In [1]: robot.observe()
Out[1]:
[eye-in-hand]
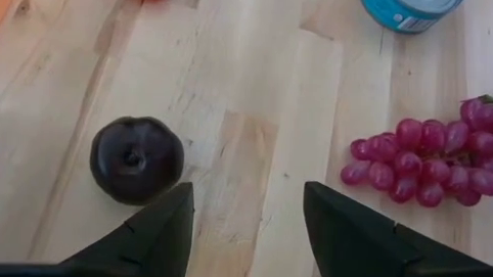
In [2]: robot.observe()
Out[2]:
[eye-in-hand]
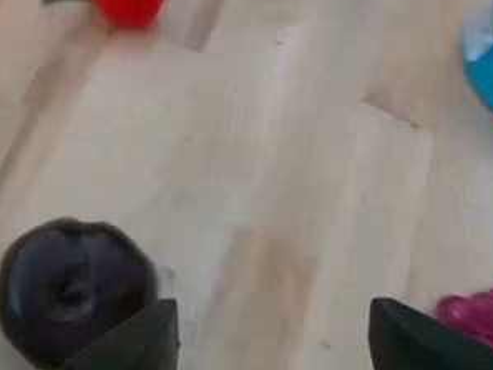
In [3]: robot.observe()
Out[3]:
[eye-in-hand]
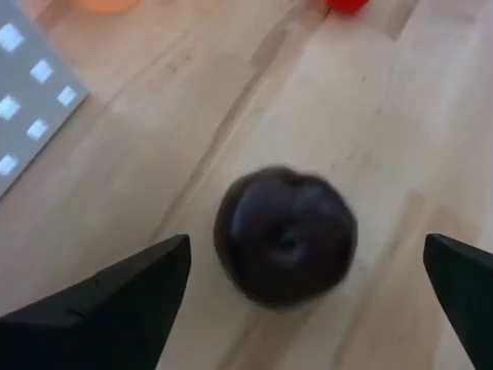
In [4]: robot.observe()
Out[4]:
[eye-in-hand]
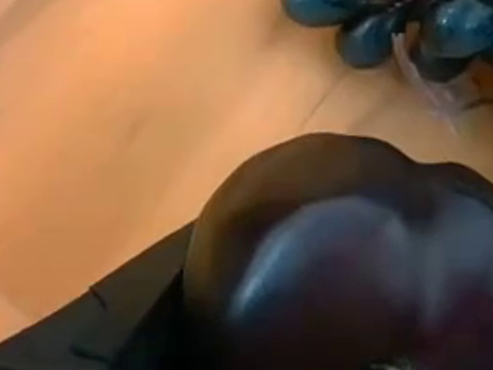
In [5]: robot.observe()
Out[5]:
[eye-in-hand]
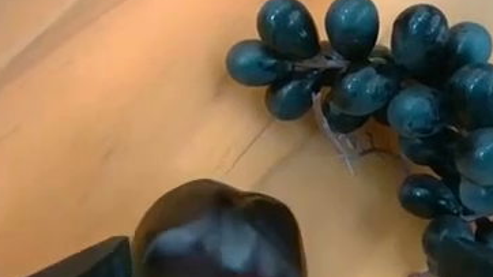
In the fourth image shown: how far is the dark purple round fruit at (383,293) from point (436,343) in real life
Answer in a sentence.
The direct distance between point (436,343) and the dark purple round fruit at (383,293) works out to 0.8 centimetres.
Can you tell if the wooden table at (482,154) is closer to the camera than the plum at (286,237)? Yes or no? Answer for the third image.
no
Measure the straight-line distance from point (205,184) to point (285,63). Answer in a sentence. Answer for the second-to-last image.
The estimated distance from point (285,63) to point (205,184) is 4.2 centimetres.
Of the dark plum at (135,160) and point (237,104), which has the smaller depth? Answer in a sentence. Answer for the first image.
Of point (237,104) and the dark plum at (135,160), the one nearer the lens is the dark plum at (135,160).
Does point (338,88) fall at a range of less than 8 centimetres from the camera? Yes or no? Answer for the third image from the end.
no
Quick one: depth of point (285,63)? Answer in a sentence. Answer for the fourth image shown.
The camera is separated from point (285,63) by 17.2 centimetres.
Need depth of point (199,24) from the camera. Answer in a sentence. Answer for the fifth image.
Looking through the camera, point (199,24) is about 17.2 centimetres away.
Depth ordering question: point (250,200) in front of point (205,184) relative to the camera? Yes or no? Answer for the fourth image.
yes
